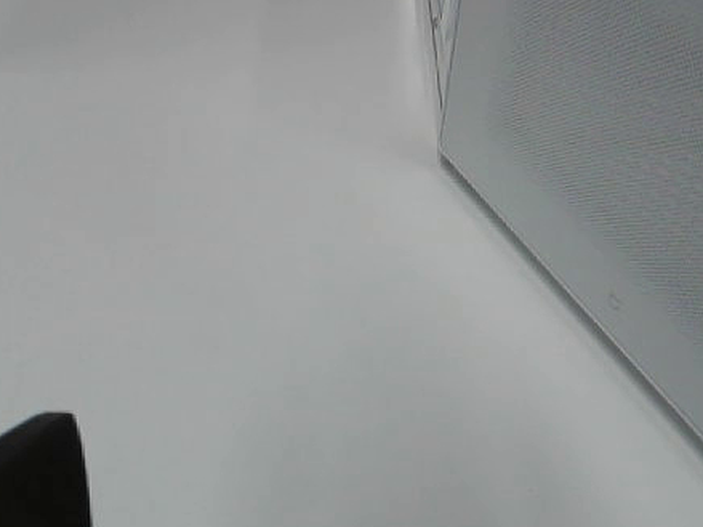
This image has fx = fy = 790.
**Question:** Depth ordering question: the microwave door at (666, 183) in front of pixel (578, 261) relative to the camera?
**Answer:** yes

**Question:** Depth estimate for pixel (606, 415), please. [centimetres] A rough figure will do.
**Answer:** about 39 centimetres

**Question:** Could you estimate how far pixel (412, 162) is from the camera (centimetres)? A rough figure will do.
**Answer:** about 52 centimetres

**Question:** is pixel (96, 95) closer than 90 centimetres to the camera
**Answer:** yes

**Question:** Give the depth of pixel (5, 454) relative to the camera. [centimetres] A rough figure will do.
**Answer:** about 10 centimetres

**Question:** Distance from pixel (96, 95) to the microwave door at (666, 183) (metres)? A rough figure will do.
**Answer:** about 0.40 metres

